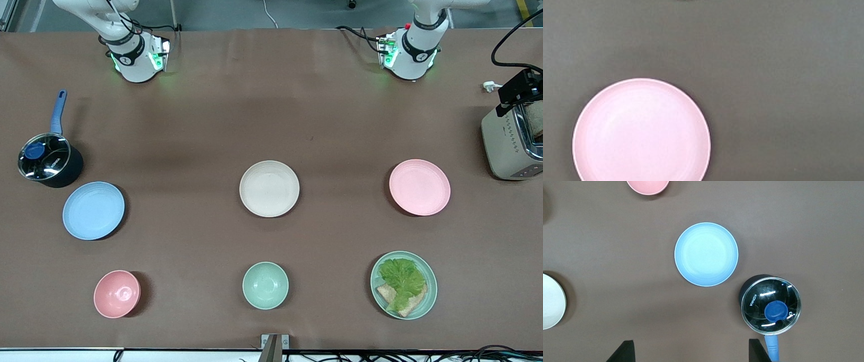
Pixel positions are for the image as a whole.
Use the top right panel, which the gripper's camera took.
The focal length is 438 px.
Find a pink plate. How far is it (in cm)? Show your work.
Position in the image: (641, 145)
Edges: (572, 146), (711, 146)
Span in the image = 711 - 572 = 139 px
Physical span ≈ 20.1 cm
Distance from the camera = focal length · physical span / span in the image = 438 · 20.1 / 139 = 63.3 cm
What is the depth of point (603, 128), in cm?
64.7
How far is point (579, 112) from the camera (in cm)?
65.1
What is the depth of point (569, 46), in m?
0.637
